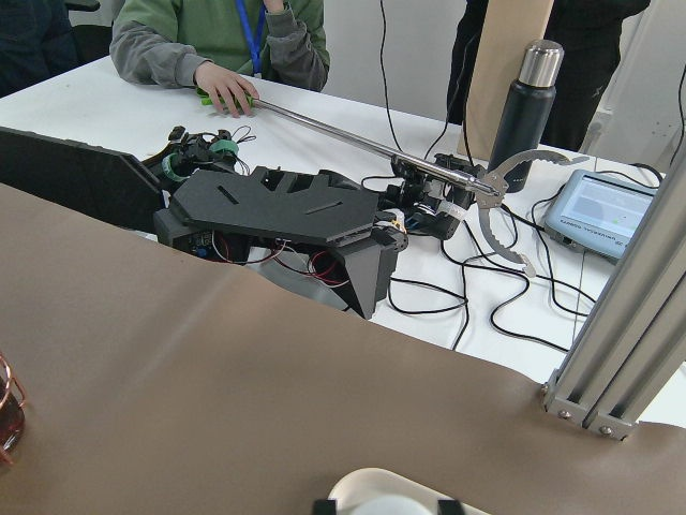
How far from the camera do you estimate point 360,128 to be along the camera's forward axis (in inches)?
40.59

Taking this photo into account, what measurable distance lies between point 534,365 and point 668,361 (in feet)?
0.84

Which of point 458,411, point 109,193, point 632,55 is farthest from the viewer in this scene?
point 632,55

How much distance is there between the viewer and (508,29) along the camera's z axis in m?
0.80

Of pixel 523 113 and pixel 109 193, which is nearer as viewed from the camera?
pixel 109 193

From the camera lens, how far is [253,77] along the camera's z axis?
121.2 cm

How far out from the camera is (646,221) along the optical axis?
0.990 feet

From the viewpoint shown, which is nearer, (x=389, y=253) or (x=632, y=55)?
(x=389, y=253)

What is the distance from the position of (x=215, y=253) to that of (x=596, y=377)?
445 mm

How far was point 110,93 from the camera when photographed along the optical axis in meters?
1.10

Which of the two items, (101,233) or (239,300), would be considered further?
(101,233)

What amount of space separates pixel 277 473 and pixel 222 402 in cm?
7.8

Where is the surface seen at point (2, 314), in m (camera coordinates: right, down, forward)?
(-0.330, 0.057, 0.476)

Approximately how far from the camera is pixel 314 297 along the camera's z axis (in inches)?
25.71

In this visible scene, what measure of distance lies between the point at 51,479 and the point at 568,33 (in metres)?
1.25

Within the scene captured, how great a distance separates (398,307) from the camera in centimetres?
65.2

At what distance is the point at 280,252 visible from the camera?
0.69 meters

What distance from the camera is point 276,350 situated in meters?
0.46

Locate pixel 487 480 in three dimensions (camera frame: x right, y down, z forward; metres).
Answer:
(0.108, 0.170, 0.375)

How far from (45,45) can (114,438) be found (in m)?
1.77

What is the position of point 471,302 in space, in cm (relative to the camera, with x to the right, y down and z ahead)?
(17.1, 6.2, 66.7)

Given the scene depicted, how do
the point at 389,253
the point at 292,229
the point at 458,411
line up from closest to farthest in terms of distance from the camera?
the point at 458,411 → the point at 292,229 → the point at 389,253

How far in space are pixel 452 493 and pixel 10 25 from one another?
74.35 inches
